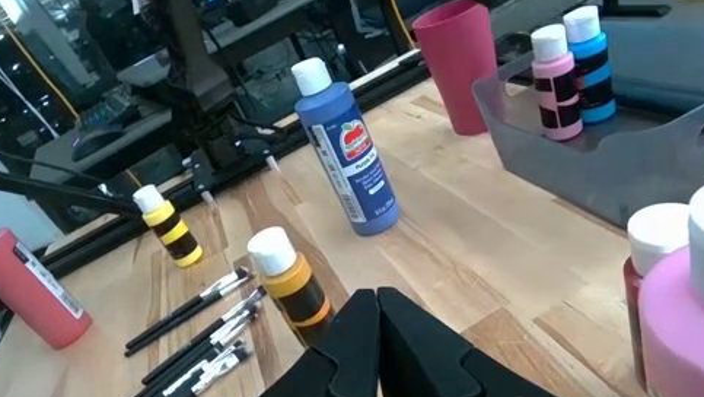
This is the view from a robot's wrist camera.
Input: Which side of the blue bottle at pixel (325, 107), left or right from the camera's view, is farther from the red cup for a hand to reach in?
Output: Left
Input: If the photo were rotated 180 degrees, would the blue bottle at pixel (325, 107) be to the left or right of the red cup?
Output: Right
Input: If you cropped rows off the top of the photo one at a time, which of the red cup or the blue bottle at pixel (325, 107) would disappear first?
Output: The red cup
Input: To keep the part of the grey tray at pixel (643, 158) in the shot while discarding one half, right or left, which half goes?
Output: Left
